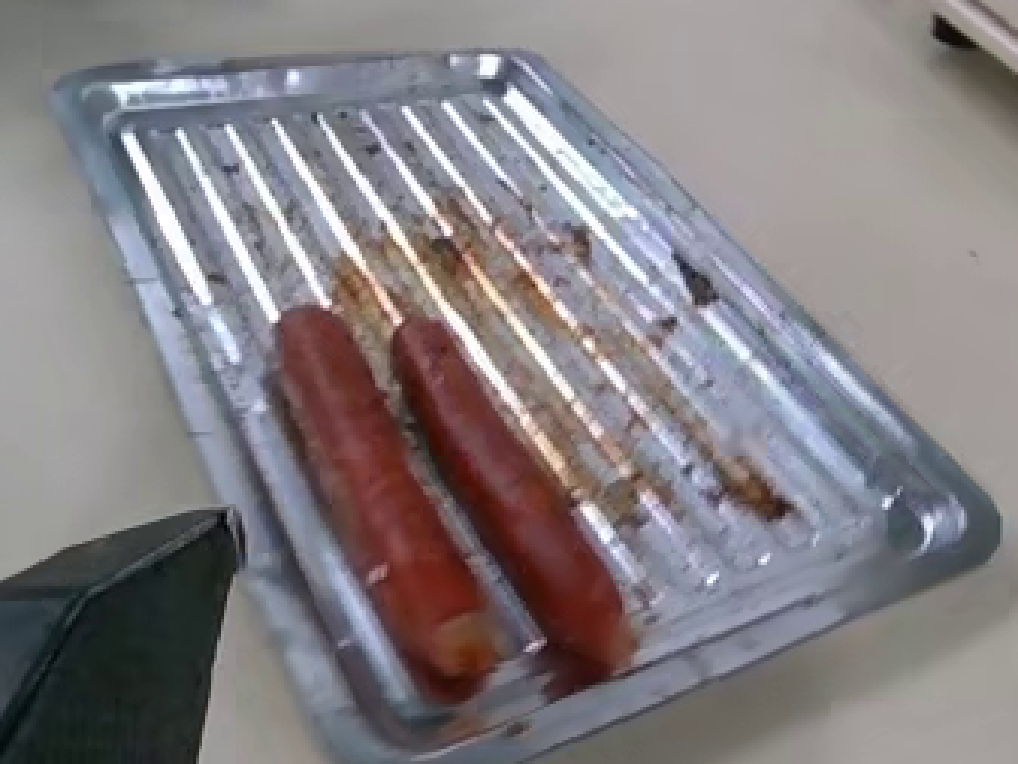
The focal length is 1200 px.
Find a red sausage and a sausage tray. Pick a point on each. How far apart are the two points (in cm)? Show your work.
Red sausage: pixel (518, 508), depth ≈ 22.7 cm
Sausage tray: pixel (759, 499), depth ≈ 25.9 cm
Difference across the image ≈ 5.0 cm
Depth difference = 25.9 - 22.7 = 3.2 cm
Straight-line distance = √(difference across the image² + depth difference²) = √(5.0² + 3.2²) = 5.9 cm
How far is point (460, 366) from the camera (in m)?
0.257
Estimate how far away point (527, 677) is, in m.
0.213
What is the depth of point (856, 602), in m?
0.229
